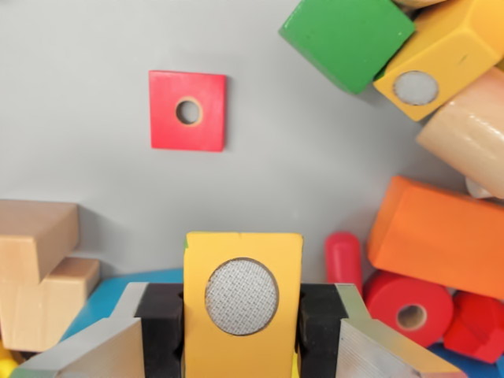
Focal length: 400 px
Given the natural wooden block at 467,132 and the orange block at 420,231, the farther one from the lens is the orange block.
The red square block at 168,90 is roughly 3.4 centimeters across.
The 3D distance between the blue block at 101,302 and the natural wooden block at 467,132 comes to 18.0 centimeters.
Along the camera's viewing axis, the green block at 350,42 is 15.5 centimeters out.
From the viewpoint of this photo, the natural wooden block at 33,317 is 20.1 centimeters away.
